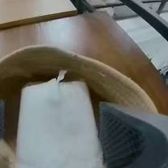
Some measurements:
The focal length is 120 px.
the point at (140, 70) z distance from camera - 0.29 m
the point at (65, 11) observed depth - 0.34 m
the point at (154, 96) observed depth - 0.26 m
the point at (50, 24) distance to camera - 0.32 m
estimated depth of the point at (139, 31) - 1.49 m
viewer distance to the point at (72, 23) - 0.33 m
